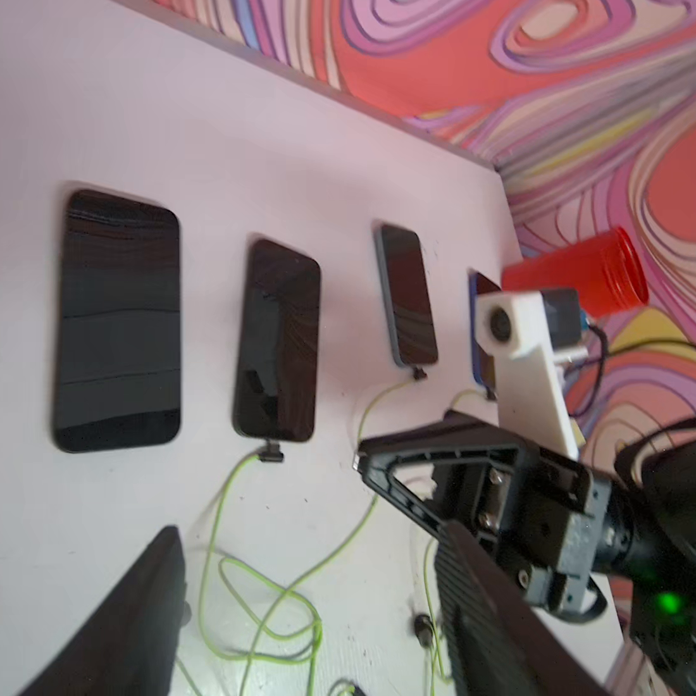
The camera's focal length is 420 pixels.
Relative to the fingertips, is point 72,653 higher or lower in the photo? Lower.
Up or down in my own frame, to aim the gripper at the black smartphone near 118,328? Down.
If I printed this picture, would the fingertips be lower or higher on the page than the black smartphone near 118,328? Lower.
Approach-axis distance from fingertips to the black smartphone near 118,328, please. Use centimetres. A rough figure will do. ~16 cm.
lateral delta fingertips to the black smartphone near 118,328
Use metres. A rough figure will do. Left 0.12 m.
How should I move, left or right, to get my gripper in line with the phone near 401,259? Right.
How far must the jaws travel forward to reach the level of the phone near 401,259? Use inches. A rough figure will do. ~15 in.
